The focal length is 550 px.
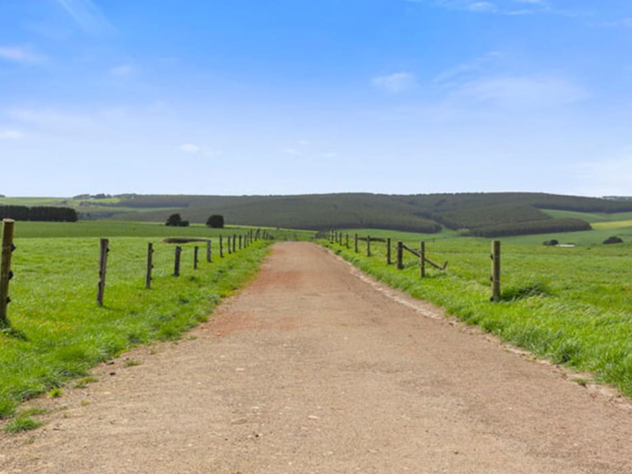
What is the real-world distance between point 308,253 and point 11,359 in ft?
120

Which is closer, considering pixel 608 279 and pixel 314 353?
pixel 314 353

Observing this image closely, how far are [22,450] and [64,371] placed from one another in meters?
3.13

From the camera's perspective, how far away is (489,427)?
5.72 metres

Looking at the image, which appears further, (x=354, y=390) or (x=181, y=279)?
(x=181, y=279)

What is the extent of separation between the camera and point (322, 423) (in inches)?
223

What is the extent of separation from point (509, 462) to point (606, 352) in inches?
191

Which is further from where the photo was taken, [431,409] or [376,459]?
[431,409]

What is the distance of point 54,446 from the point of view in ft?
16.5

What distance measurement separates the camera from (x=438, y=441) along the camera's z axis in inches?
206

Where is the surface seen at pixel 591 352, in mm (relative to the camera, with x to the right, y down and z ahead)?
(4370, 1836, 8898)

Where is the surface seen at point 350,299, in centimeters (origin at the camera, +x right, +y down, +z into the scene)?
(109, 195, 1730)

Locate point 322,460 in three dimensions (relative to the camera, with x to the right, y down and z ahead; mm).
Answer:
(50, 1894, 4686)

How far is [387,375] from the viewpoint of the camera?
312 inches

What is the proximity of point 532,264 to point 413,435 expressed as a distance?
1595 inches

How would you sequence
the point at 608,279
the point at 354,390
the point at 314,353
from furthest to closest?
the point at 608,279 > the point at 314,353 > the point at 354,390

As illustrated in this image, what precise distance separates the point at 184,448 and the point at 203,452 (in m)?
0.20

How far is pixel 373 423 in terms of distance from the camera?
5.70 metres

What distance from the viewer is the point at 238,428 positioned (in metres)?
5.47

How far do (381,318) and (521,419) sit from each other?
7520mm

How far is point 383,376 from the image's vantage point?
7830 millimetres

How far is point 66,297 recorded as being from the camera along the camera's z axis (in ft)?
47.7

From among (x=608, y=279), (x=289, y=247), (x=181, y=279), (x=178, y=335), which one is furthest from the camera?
(x=289, y=247)
